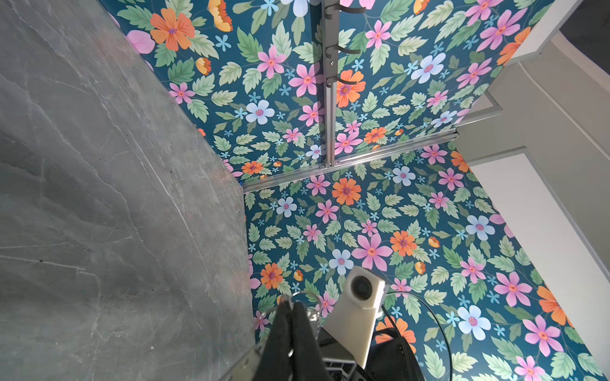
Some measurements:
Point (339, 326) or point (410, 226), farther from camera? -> point (410, 226)
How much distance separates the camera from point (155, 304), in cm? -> 32.5 centimeters
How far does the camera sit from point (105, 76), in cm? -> 32.7 centimeters
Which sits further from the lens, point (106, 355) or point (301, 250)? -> point (301, 250)
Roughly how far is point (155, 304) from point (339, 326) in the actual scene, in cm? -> 27.8 centimeters
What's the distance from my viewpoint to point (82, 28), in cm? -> 30.3 centimeters
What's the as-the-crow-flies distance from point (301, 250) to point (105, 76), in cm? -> 70.6 centimeters
